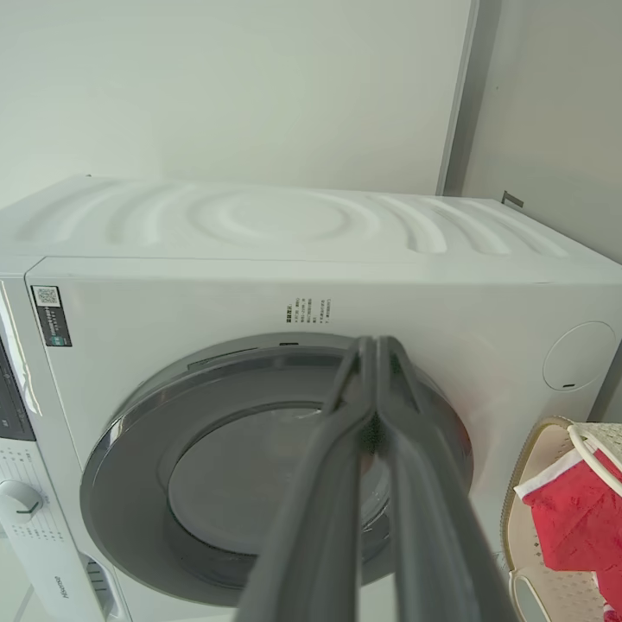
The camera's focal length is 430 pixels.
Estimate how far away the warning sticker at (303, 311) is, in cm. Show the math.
Physical size ≈ 4.6 cm
Endpoints: (286, 311), (331, 311)
Size in pixels = 331 - 286 = 45 px
Distance from the camera = focal length × physical size / size in pixels = 430 × 4.6 / 45 = 44.0 cm
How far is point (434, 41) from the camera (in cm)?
84.8
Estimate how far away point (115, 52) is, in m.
0.788
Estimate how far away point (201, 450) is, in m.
0.486
